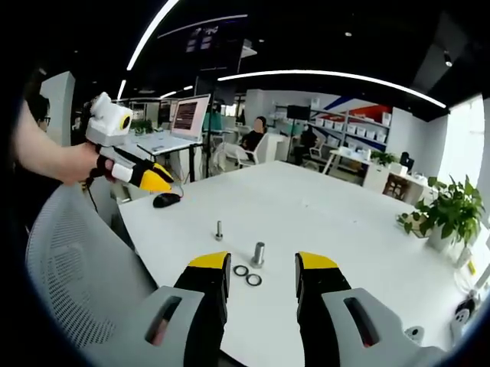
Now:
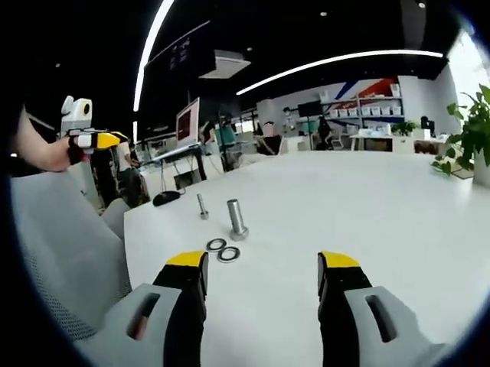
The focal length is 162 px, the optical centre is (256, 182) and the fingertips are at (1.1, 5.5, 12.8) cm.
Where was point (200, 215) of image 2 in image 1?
[215, 236]
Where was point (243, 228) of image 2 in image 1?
[261, 260]
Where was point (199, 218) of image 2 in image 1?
[213, 237]
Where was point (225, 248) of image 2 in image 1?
[249, 275]
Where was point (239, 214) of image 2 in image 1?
[262, 253]
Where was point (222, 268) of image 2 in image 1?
[248, 291]
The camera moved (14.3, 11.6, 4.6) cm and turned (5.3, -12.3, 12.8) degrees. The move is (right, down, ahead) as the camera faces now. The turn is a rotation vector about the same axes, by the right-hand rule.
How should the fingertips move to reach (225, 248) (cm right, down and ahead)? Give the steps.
Match in image 1: (249, 275)
Lens distortion: too large to triangulate
Estimated depth ≈ 22.9 cm
Right of the camera ≈ -4.9 cm
Down from the camera ≈ 10.2 cm
From the fingertips = (right, down, depth) - fingertips = (-4.9, 10.2, 22.9) - (1.1, 5.5, 12.8) = (-6.0, 4.7, 10.1) cm
Is that point where the fingertips would close? no
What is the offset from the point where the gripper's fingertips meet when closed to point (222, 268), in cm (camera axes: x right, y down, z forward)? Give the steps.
Match in image 1: (248, 291)
Lens distortion: too large to triangulate
Estimated depth ≈ 18.7 cm
Right of the camera ≈ -4.5 cm
Down from the camera ≈ 11.4 cm
From the fingertips = (right, down, depth) - fingertips = (-4.5, 11.4, 18.7) - (1.1, 5.5, 12.8) = (-5.6, 5.9, 5.9) cm
Is that point where the fingertips would close? no
